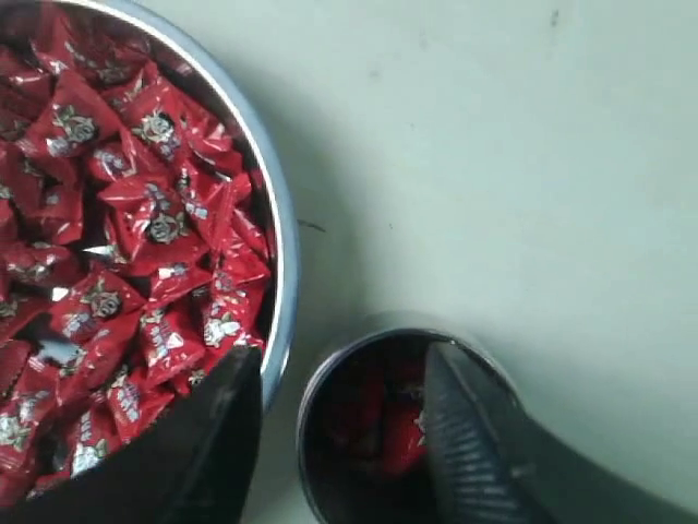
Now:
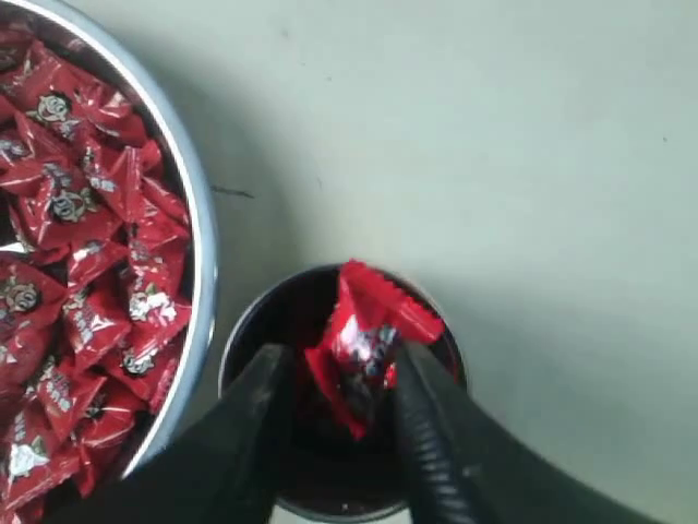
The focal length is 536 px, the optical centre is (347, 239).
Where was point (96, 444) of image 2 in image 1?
hidden
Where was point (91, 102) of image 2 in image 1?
[195, 130]
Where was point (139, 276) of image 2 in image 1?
[216, 302]
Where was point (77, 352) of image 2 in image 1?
[151, 365]
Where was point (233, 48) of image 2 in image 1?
[332, 89]
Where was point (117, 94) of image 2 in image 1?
[219, 125]
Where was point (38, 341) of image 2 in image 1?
[115, 350]
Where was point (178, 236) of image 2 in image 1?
[263, 275]
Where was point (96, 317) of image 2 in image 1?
[172, 335]
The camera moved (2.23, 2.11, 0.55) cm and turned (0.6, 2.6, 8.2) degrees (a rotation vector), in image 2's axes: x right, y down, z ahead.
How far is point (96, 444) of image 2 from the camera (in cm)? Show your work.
Same point in image 1: hidden, so can't triangulate
Estimated depth ≈ 20.0 cm
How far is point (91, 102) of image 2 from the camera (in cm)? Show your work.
Same point in image 1: (195, 130)
Lens distortion: small
With the camera's turn undone = (195, 130) rotated by (-0.6, -2.6, -8.2) degrees = (155, 159)
Parallax in x = 155 - 91 = 64 px
Pixels from centre = 155 - 347 = -192 px
Depth = (focal length · move right - pixels from centre · move ahead) / parallax = (536 · 2.23 - (-192) · 0.55) / 64 = (1195.28 - (-105.6)) / 64 = 1300.88 / 64 = 20.3 cm
